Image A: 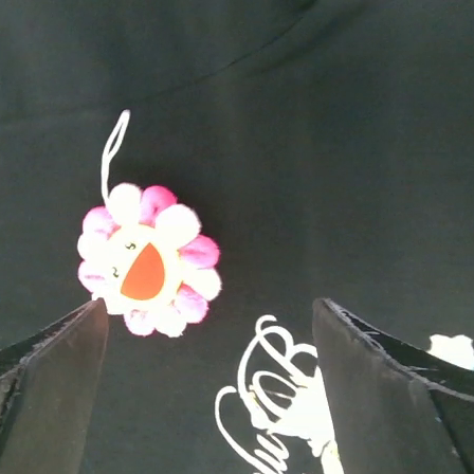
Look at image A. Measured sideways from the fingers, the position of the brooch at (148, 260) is 0.025m to the left.
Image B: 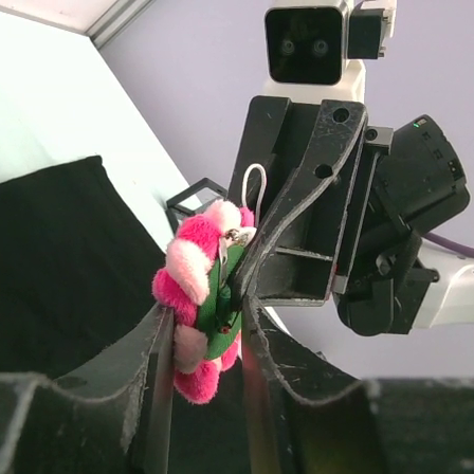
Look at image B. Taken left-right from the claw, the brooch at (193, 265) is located 0.005m to the left.
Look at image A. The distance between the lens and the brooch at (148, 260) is 0.169m.
